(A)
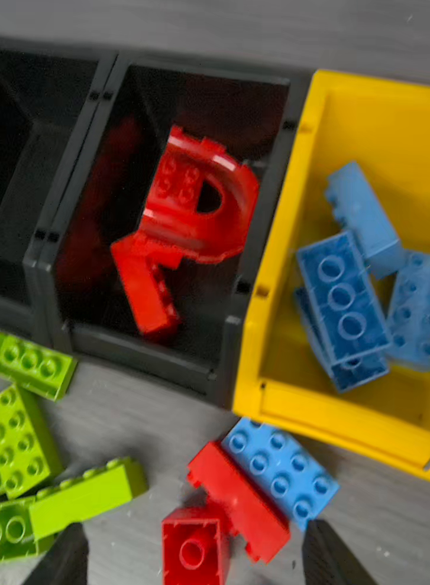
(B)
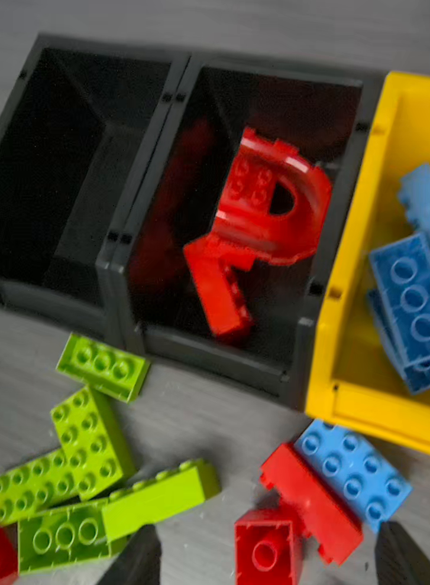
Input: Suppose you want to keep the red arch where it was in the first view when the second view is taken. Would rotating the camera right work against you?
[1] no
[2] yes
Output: [1]
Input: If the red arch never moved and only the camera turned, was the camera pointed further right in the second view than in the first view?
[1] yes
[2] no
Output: [2]
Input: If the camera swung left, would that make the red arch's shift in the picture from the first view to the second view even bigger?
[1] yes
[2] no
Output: [1]
